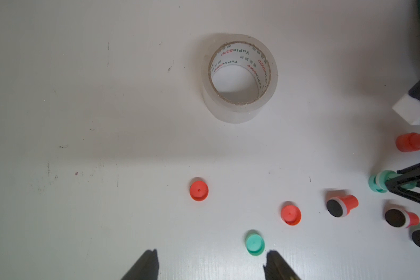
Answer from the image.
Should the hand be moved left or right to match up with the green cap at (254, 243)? The green cap at (254, 243) lies to the gripper's right.
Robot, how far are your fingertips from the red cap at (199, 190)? The Euclidean distance from the gripper fingertips to the red cap at (199, 190) is 15.7 centimeters.
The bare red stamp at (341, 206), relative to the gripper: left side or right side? To line up with the bare red stamp at (341, 206), the gripper must shift right.
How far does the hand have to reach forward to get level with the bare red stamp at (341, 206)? For the fingertips to be even with the bare red stamp at (341, 206), the arm must advance 12.2 centimeters.
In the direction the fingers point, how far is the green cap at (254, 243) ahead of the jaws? The approach depth from the fingertips to the green cap at (254, 243) is about 10.9 centimeters.
